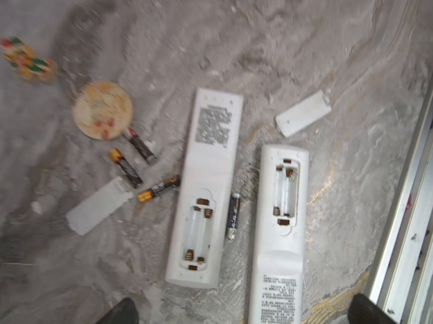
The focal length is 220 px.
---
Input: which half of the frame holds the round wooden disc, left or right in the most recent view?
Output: Left
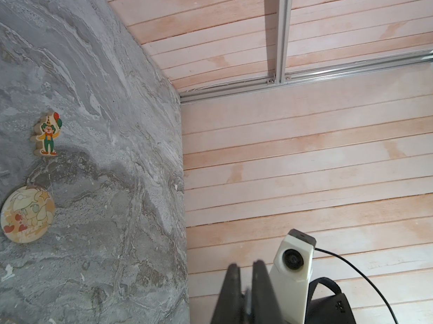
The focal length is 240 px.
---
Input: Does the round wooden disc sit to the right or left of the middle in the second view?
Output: Left
